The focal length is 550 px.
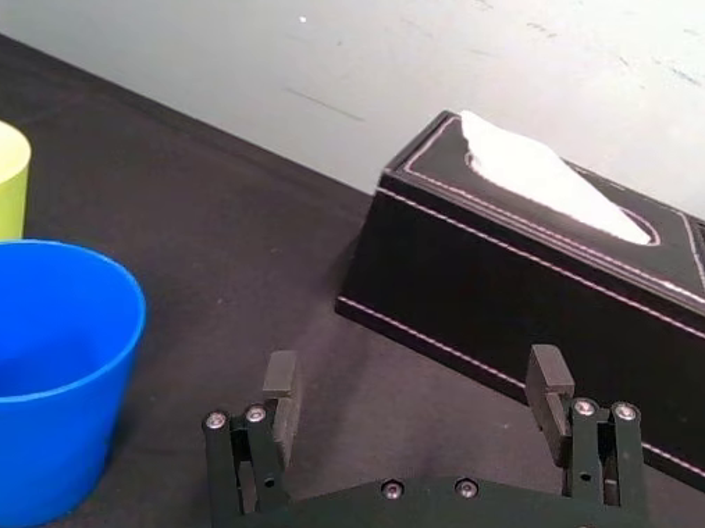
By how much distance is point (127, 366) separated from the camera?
6.44 inches

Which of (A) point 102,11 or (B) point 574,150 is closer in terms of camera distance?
(B) point 574,150

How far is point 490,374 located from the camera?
0.298m

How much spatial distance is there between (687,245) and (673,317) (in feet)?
0.240

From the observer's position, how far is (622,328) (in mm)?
255

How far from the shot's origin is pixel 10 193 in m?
0.210

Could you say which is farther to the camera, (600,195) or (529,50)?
(529,50)

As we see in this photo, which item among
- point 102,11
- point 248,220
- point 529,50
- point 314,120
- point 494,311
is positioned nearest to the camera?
point 494,311

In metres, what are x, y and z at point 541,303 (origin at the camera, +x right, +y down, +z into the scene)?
(0.093, 0.020, 0.266)

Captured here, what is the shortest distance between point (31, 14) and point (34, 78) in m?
0.472

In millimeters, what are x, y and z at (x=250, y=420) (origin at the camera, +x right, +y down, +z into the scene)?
(-29, 45, 159)

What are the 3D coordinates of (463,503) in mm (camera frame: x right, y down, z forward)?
(24, 52, 118)

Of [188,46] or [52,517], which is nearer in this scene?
[52,517]

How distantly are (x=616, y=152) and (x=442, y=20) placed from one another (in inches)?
9.55

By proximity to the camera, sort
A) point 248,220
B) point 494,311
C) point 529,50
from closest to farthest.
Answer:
point 494,311
point 248,220
point 529,50

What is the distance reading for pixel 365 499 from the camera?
0.398ft

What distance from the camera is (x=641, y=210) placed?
31.5 cm

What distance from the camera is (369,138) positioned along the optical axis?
69.8 centimetres

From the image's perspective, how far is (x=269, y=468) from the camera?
148 mm

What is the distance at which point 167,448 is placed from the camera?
0.227 m

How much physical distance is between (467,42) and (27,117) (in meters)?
0.435

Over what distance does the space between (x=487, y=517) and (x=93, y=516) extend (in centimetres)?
15.0

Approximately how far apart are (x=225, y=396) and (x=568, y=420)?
0.513 ft
